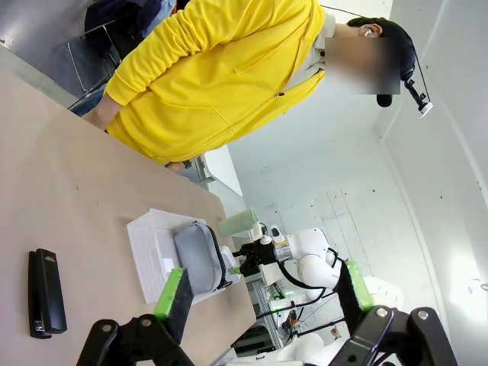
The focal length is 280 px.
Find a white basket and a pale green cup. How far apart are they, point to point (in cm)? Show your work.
White basket: pixel (149, 252), depth ≈ 52.5 cm
Pale green cup: pixel (239, 223), depth ≈ 111.5 cm
Gap in the image plane ≈ 17.2 cm
Depth gap = 111.5 - 52.5 = 59.0 cm
Distance = sqrt(gap in the image plane^2 + depth gap^2) = sqrt(17.2^2 + 59.0^2) = 61.5 cm
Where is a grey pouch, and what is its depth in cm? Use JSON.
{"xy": [195, 256], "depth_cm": 70.9}
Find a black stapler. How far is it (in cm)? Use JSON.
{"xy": [46, 293], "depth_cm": 25.7}
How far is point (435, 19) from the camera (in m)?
1.501
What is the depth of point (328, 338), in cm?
237.4
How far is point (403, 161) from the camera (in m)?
2.668
